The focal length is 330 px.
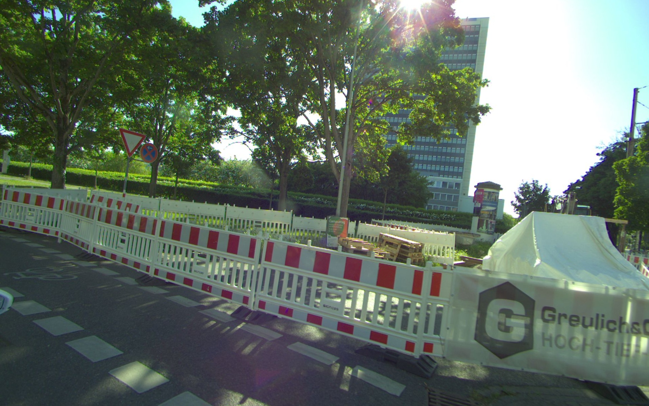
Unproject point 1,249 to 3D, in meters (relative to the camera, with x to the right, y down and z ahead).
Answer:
(-6.34, 0.70, 6.52)

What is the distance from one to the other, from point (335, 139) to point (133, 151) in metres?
7.01

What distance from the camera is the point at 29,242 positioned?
302 inches

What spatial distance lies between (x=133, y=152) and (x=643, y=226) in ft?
66.5

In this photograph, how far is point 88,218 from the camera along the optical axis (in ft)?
22.6

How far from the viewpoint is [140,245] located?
9.10m

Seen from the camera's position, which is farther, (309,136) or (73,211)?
(309,136)

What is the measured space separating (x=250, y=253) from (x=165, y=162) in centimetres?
2684

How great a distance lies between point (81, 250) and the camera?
7292 millimetres

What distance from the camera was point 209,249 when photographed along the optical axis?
15.7ft

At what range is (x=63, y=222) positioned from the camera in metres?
7.95

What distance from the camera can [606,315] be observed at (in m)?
3.51

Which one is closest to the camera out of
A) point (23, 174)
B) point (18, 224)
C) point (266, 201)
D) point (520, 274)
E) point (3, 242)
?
point (3, 242)

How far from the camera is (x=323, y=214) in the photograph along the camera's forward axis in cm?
3244

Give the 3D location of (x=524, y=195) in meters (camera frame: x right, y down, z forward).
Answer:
(23.99, -1.90, 40.28)

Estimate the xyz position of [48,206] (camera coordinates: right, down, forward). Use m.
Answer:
(-6.72, -0.13, 8.09)

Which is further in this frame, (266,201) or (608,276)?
(266,201)

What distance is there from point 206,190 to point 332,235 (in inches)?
1145

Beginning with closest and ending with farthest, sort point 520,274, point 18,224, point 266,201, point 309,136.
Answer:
1. point 18,224
2. point 520,274
3. point 309,136
4. point 266,201

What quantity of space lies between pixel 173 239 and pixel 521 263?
10.4m

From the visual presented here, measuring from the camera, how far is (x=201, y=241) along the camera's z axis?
4.89 metres

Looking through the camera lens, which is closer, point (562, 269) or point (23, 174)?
point (562, 269)

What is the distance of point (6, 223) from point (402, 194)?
40.6 m
